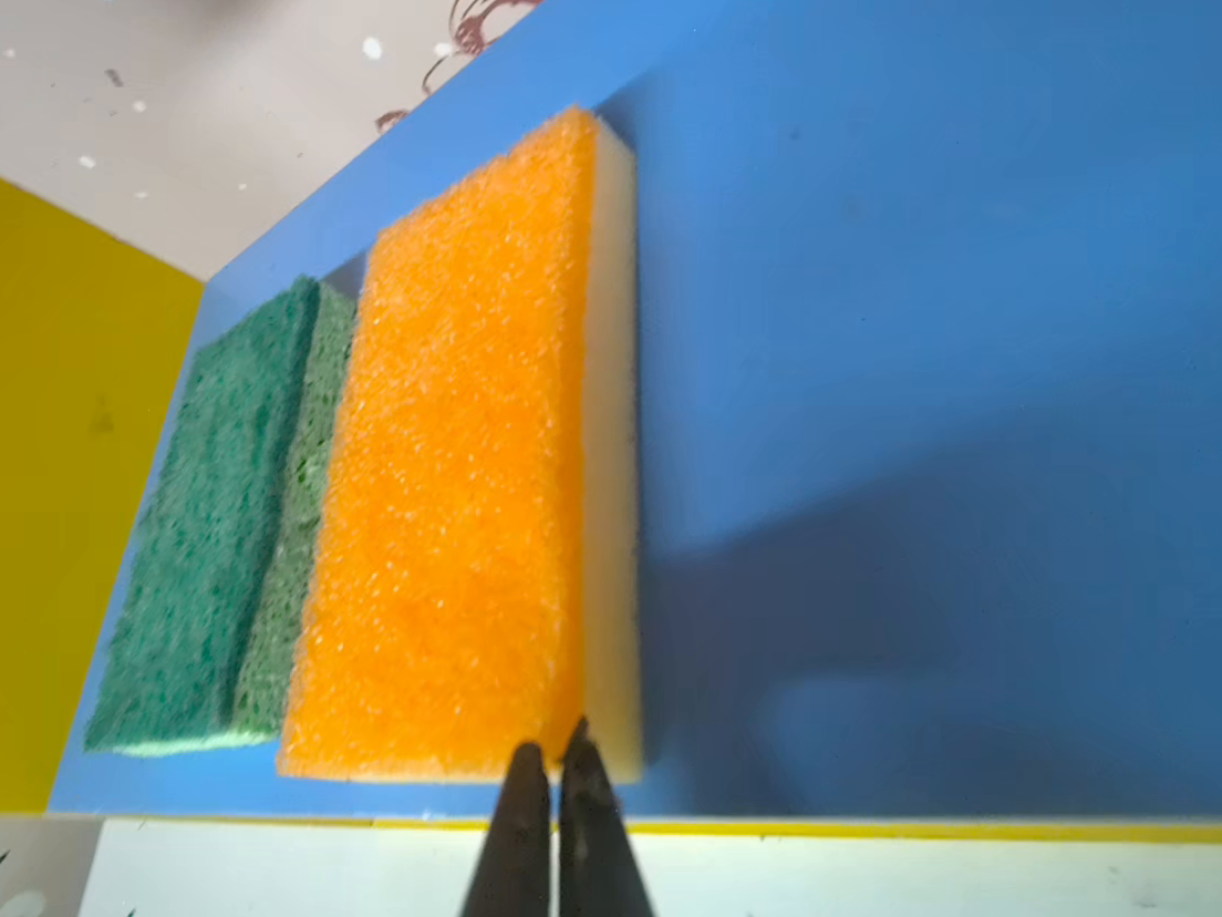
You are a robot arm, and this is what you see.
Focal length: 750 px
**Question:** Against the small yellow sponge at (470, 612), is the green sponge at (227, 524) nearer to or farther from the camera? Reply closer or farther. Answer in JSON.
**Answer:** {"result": "farther"}

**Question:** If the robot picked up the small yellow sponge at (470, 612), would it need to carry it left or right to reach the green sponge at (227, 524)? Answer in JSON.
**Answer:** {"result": "left"}

